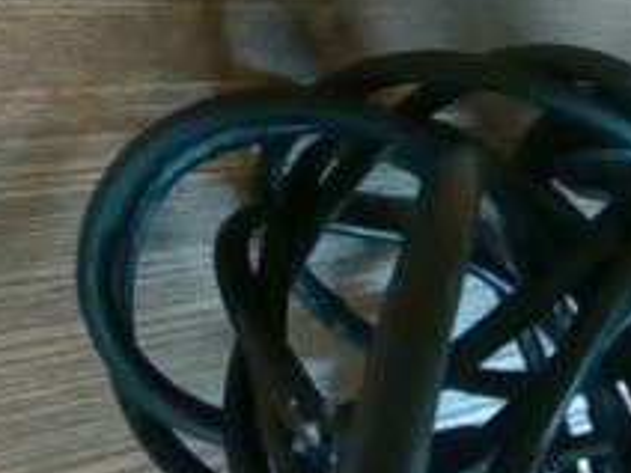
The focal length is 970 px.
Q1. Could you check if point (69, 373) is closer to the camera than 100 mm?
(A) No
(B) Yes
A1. A

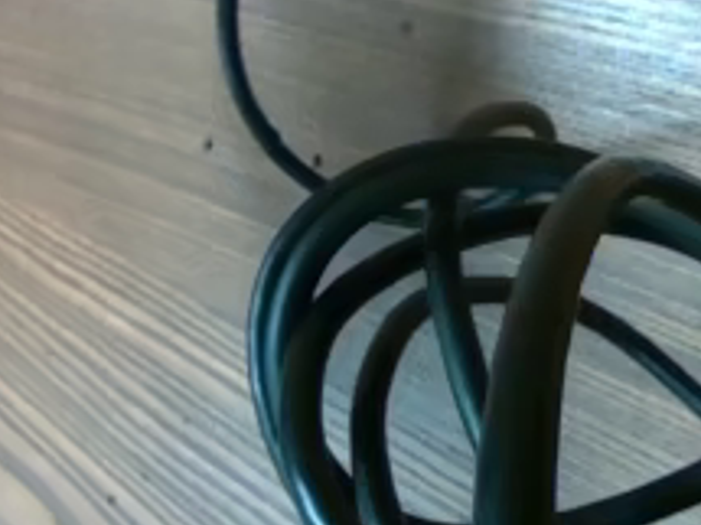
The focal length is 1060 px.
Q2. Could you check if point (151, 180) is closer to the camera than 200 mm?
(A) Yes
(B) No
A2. B

